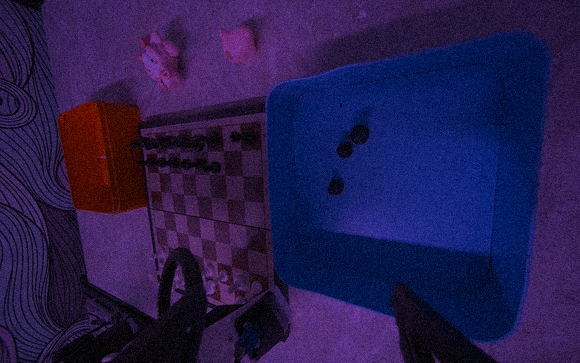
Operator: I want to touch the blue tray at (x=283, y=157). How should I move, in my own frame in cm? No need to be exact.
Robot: left 1 centimeter; up 1 centimeter; forward 14 centimeters
